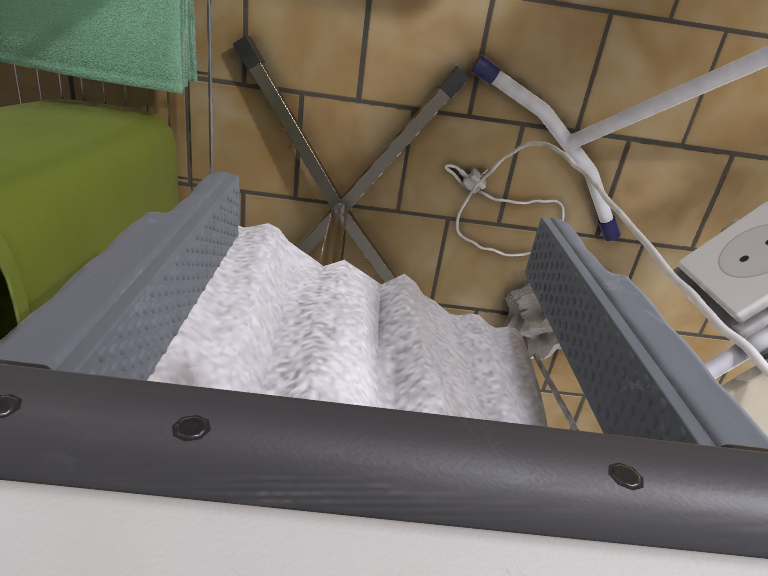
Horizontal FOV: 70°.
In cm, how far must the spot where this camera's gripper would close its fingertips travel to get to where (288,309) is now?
33.3

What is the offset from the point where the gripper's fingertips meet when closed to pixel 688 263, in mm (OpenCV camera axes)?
(232, 5, 214)

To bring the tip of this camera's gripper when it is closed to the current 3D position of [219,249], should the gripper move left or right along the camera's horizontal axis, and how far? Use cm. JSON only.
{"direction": "left", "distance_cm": 5.5}

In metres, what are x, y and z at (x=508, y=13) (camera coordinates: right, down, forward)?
(0.221, -0.487, 0.975)

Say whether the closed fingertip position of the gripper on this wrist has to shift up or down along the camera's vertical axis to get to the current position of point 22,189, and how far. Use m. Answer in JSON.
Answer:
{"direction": "up", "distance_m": 0.073}

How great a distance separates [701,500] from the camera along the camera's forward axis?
7.3 centimetres

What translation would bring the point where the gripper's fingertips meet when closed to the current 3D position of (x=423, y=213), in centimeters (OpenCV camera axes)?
(8.1, -13.3, 94.6)

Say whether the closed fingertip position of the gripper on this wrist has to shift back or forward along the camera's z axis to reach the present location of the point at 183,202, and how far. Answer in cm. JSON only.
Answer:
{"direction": "back", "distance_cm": 4.0}

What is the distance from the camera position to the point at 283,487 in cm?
6.5

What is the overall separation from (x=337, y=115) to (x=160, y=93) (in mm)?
335

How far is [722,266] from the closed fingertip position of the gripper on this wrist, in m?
0.31

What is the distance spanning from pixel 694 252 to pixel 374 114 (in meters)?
0.75

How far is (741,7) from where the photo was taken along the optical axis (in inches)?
38.22

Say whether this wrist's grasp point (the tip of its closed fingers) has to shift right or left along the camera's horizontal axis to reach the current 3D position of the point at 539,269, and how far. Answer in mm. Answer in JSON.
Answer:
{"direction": "right", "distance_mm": 55}

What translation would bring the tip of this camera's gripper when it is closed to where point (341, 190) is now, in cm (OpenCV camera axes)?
(-8.9, -17.7, 92.1)

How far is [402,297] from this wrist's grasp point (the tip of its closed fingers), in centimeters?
38.2

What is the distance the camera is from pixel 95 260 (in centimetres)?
12.8

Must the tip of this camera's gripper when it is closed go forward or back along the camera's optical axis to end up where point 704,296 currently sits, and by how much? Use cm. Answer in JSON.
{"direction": "forward", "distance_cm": 19.3}

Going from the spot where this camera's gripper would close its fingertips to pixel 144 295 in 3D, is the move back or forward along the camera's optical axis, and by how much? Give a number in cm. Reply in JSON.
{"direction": "back", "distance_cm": 8.6}

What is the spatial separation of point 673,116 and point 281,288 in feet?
2.96
